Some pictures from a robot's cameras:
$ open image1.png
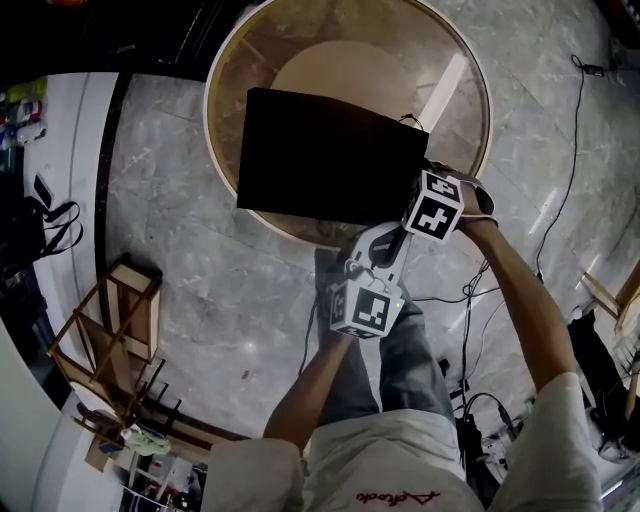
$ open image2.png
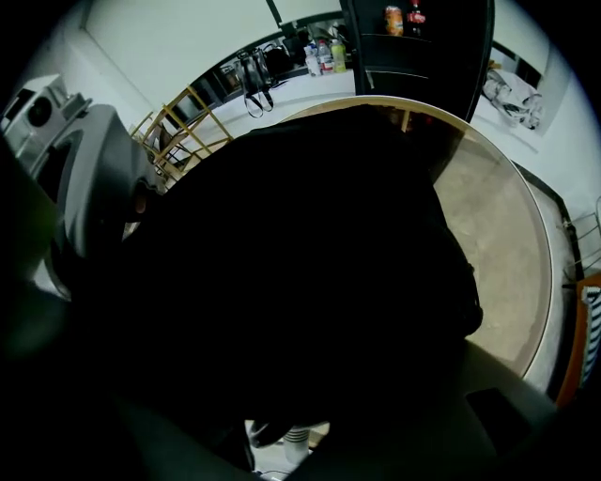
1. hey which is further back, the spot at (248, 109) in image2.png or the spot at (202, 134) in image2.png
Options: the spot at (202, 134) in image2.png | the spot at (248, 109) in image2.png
the spot at (202, 134) in image2.png
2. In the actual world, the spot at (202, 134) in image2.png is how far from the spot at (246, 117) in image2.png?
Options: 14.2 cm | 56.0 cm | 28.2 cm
56.0 cm
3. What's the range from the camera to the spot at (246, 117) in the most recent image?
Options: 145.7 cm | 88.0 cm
88.0 cm
